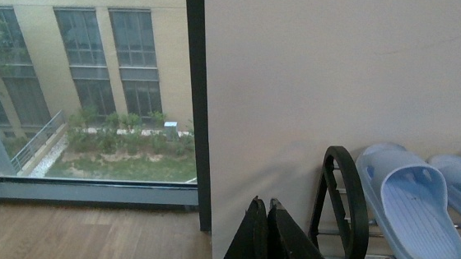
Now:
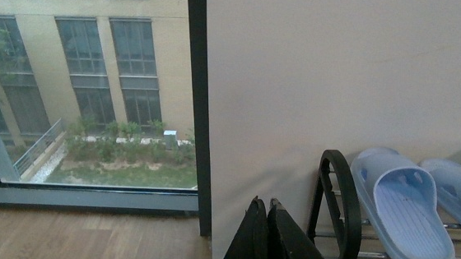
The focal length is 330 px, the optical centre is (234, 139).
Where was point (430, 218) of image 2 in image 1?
[440, 218]
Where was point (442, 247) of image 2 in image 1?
[454, 251]
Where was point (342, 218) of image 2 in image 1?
[347, 218]
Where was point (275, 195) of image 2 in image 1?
[276, 192]
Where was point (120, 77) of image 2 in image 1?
[120, 68]
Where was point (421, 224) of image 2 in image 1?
[431, 226]
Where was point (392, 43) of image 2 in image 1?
[402, 34]
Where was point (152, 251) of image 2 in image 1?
[152, 246]
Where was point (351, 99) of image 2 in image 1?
[358, 93]
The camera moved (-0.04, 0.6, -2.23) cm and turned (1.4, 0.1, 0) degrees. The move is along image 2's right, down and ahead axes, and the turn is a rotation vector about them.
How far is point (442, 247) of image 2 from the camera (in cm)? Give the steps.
Match in image 1: (454, 251)
Lens distortion: small
Corrected for the turn = (454, 251) rotated by (-1.4, -0.1, 0) degrees = (455, 260)
Shift in x = 455 - 442 = 13 px
Pixels from centre = 455 - 234 = 221 px
Depth = (focal length · move right - pixels from centre · move ahead) / shift = (330 · (-0.04) - 221 · (-2.23)) / 13 = (-13.2 - (-492.83)) / 13 = 479.63 / 13 = 36.9 cm
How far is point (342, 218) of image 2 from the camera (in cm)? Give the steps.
Match in image 1: (347, 218)
Lens distortion: small
Corrected for the turn = (347, 218) rotated by (-1.4, -0.1, 0) degrees = (347, 227)
Shift in y = 227 - 218 = 9 px, too small to triangulate
Estimated depth ≈ 46.3 cm
